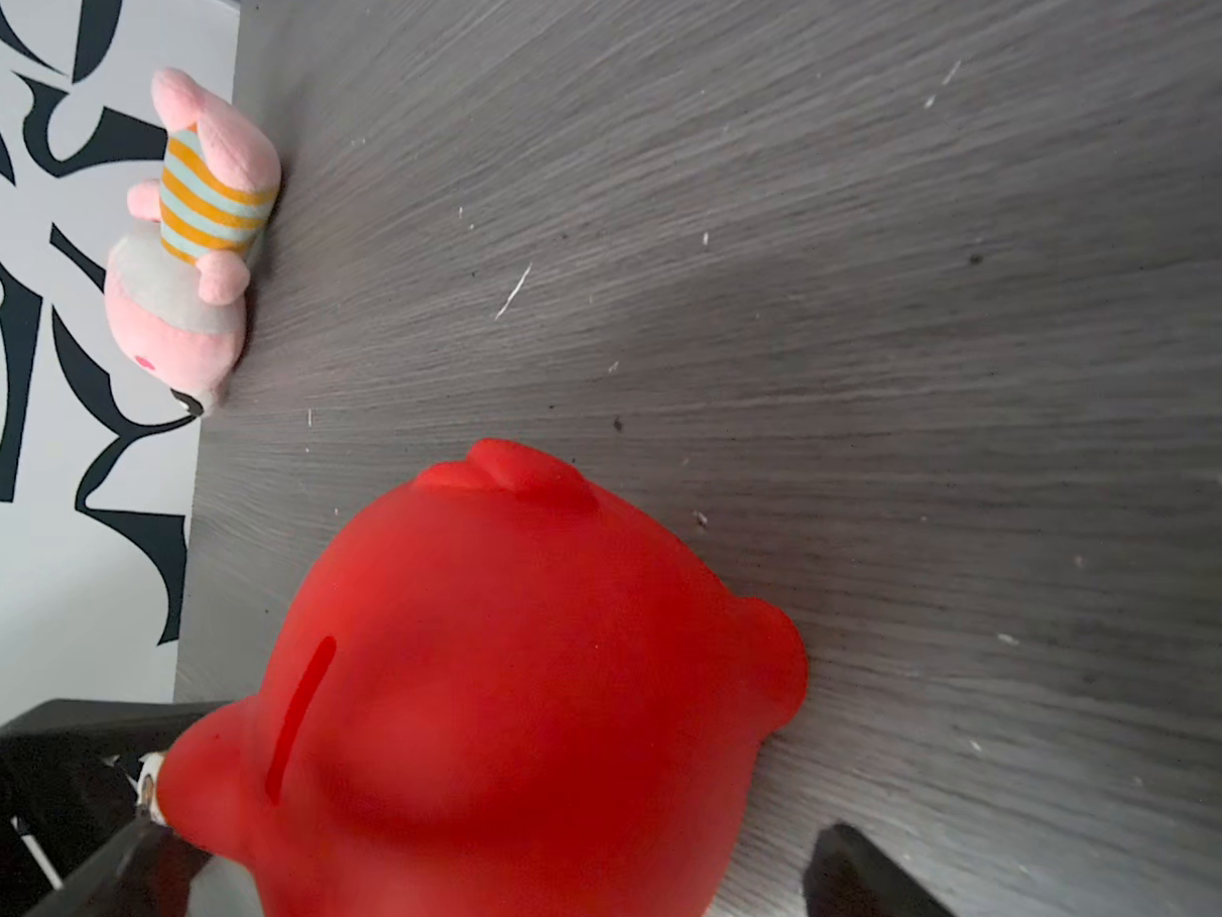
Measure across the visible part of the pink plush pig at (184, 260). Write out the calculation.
Real span ≈ 19.0 cm
Edge pixels: (157, 377), (222, 99)
Span in pixels = √((222 − 157)² + (377 − 99)²) = 285 px
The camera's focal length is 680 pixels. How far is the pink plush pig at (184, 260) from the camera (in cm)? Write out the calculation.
Distance from the camera = focal length × real span / span in pixels = 680 × 19.0 / 285 = 45.3 cm
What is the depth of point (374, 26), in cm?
38.3
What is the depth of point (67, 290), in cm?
57.3
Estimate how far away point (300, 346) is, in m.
0.44
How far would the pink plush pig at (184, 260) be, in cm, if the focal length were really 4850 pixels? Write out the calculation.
Distance from the camera = focal length × real span / span in pixels = 4850 × 19.0 / 285 = 323.3 cm
